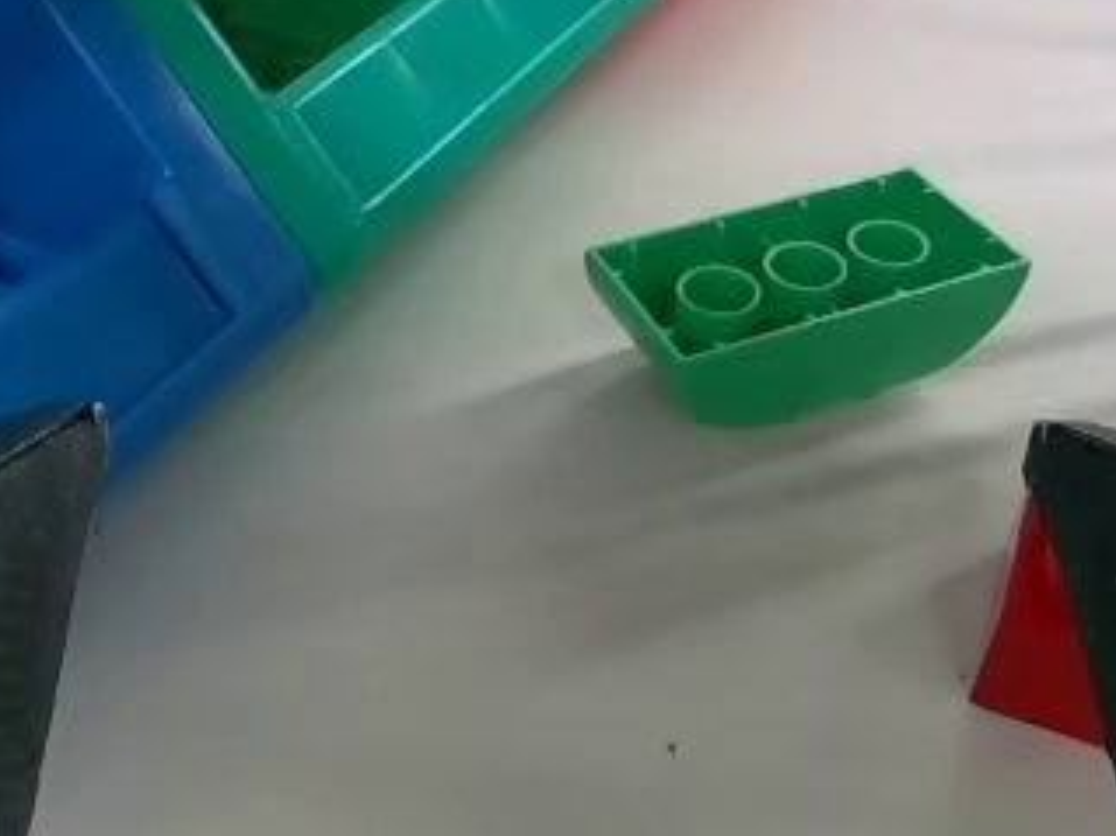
Need to know how long the green block near [778, 313] is before moving on. Report lengths in cm. A rough figure will do. Don't use digits. -> Six centimetres
